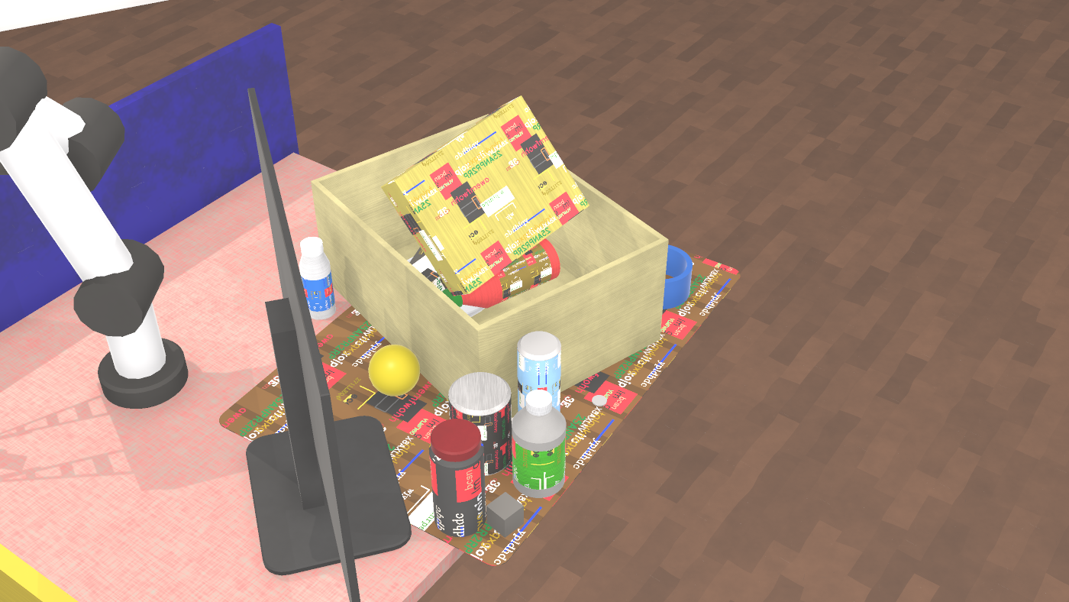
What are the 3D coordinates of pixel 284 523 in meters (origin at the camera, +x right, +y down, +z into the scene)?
(-0.289, 0.257, 1.387)

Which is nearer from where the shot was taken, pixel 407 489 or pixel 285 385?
pixel 285 385

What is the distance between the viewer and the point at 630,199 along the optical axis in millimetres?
3013

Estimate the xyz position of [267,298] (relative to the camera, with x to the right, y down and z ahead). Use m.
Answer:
(-0.384, -0.004, 1.727)

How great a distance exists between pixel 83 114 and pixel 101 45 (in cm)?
242.5

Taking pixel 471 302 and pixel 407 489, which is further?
pixel 471 302

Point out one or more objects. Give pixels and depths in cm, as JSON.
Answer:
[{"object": "bottle", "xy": [515, 277], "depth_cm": 162.1}]

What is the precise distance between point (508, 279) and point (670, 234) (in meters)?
1.337

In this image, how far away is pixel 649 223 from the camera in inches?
115.48

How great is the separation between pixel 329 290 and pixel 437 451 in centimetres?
44.6

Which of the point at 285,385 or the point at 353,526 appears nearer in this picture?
the point at 285,385

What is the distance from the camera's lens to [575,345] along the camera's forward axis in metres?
1.540

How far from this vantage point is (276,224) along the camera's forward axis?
4.127 feet

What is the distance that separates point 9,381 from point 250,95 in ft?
1.810

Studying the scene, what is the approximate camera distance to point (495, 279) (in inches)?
63.21

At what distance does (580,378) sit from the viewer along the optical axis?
1584 mm

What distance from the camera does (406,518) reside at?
1.393 meters

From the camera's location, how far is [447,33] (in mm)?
3722
